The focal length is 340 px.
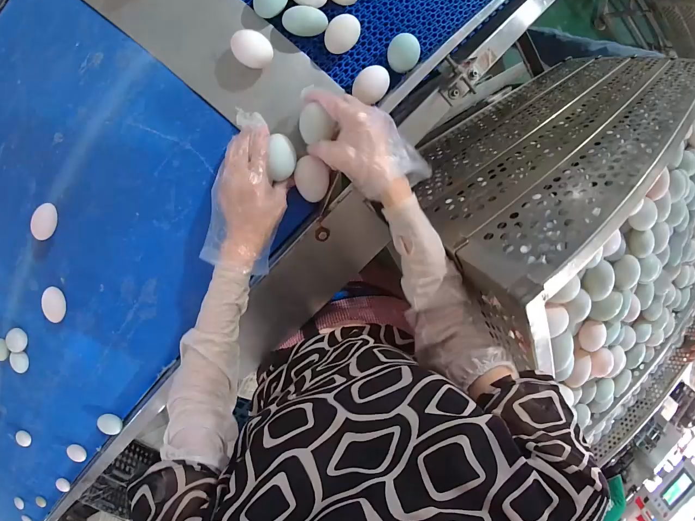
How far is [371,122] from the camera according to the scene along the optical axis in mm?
345

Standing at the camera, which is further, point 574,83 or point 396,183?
point 574,83

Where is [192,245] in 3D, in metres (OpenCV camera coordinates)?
(-0.221, -0.022, 0.444)

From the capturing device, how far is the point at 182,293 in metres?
0.465

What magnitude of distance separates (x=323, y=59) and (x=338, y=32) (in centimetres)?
5.0

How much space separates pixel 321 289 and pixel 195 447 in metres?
0.302

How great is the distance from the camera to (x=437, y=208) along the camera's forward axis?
1.551 feet

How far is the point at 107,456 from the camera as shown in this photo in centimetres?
54.0

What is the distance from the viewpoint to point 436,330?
1.229 ft

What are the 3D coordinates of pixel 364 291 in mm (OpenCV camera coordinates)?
(29, 52, 572)

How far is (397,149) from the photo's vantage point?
0.362 meters

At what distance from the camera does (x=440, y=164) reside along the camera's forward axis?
0.602 metres

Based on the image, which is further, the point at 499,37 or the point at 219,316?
the point at 499,37

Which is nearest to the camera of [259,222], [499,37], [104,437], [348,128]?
[348,128]

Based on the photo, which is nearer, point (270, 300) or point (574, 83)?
point (270, 300)

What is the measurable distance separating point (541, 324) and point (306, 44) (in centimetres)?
45.6

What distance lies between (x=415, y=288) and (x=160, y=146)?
1.239 feet

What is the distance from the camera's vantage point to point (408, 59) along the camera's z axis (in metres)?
0.406

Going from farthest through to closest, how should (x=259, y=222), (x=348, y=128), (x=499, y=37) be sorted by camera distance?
(x=499, y=37), (x=259, y=222), (x=348, y=128)

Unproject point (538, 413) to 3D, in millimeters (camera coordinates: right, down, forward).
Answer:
(167, 130, 232)

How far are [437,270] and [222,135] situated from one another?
320mm

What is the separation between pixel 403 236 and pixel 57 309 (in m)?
0.558

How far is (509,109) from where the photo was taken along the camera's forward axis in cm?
64.9
